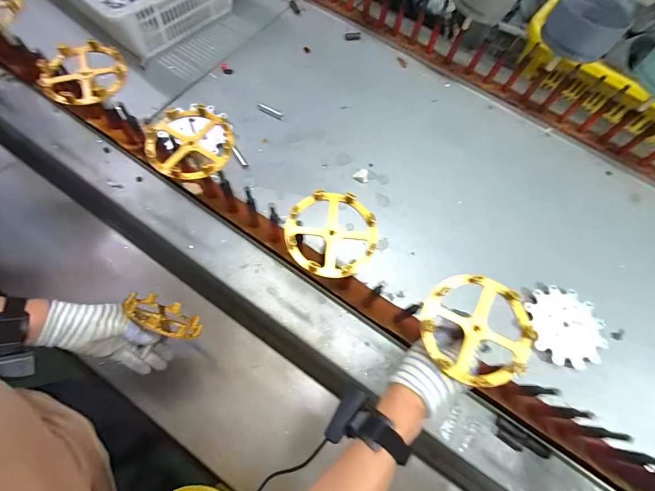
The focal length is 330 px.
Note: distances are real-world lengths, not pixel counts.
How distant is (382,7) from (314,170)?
1.673 ft

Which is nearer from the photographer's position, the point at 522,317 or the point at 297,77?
the point at 522,317

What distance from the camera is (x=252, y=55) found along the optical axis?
0.85 meters

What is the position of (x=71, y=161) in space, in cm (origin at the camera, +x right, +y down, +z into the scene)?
(-52.5, -17.2, 68.4)

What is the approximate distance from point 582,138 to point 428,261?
50.9cm

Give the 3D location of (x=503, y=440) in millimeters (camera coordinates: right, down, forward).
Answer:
(288, 320, 546)

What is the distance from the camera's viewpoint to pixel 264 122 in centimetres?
75.8

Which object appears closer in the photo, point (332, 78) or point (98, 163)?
point (98, 163)

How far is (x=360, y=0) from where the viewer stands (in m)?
0.93

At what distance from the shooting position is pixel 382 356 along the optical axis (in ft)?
1.90

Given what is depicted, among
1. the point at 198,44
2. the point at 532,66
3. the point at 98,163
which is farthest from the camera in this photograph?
the point at 198,44

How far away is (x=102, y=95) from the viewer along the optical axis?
0.52m

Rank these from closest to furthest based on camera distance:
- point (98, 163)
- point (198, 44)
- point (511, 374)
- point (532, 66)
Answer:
point (511, 374) < point (98, 163) < point (532, 66) < point (198, 44)

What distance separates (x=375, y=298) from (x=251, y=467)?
1.346 ft

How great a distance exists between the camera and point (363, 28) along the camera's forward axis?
0.88m

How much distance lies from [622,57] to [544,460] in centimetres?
117.6

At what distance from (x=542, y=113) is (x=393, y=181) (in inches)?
16.55

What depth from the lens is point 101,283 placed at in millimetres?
773

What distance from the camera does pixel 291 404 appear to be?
691 mm

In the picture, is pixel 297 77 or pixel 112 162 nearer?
pixel 112 162

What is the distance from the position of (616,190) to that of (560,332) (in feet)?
1.26

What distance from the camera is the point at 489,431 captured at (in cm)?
55.2

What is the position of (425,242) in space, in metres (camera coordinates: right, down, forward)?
(0.201, -0.006, 0.685)
